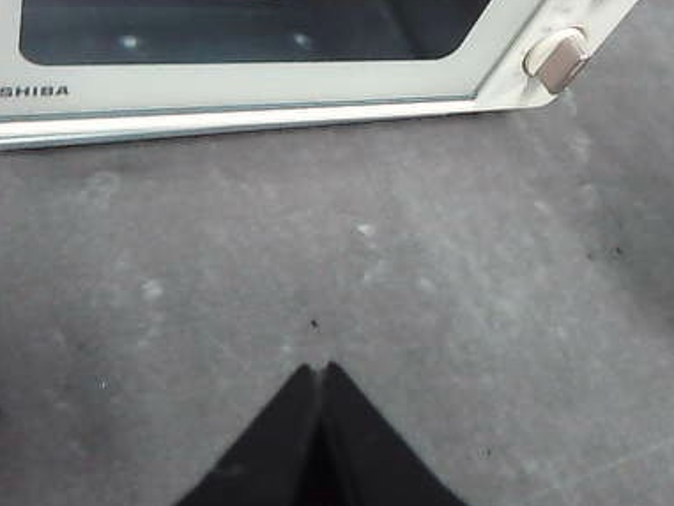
Looking at point 528,312 and point 7,29, the camera sits closer to point 7,29.
Point 648,452 appears at a camera distance of 43.5 cm.
As far as I can tell, point 441,64 is 45.0 cm from the camera.
The camera's distance to point 275,140 comes out to 46.0 cm.
